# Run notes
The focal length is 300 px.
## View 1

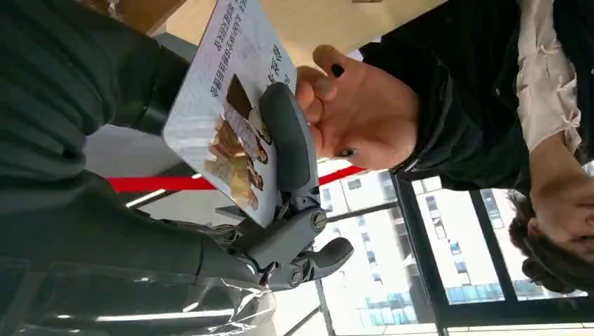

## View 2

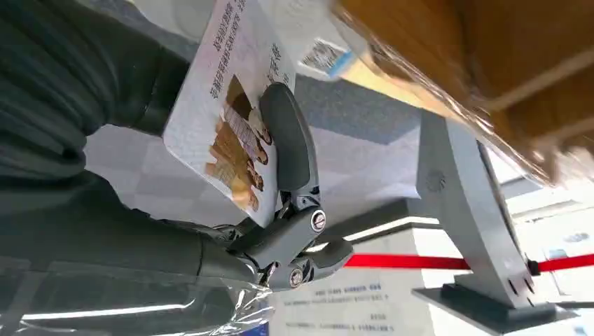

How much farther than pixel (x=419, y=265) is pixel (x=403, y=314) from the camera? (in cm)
194 cm
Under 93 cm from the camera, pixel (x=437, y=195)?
nope
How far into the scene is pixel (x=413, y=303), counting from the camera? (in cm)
285 cm
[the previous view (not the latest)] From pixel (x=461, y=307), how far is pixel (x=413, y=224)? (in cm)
89 cm
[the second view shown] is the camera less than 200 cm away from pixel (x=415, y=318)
nope
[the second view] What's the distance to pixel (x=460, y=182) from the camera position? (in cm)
110 cm
